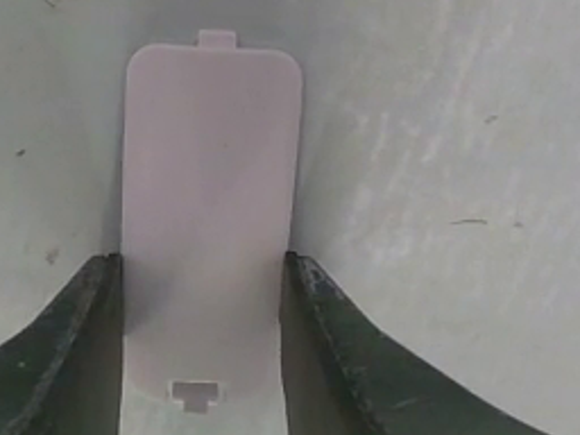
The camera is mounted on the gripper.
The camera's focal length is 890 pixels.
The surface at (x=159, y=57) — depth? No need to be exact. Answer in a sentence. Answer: The camera is separated from the surface at (x=159, y=57) by 135 millimetres.
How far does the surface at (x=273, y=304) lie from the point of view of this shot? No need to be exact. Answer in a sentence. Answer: The surface at (x=273, y=304) has a depth from the camera of 155 millimetres.
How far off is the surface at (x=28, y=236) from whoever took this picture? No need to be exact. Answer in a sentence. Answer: The camera is separated from the surface at (x=28, y=236) by 148 millimetres.
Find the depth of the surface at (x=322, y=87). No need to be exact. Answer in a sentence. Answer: Measured from the camera, the surface at (x=322, y=87) is 142 millimetres away.
